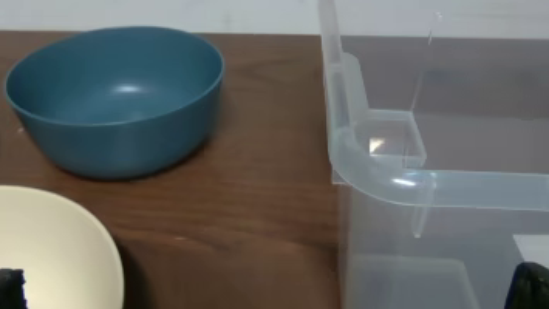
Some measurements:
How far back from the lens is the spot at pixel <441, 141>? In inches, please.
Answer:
Depth: 16.6 in.
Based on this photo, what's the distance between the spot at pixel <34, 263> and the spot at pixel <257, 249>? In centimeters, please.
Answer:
It's about 13.2 cm.
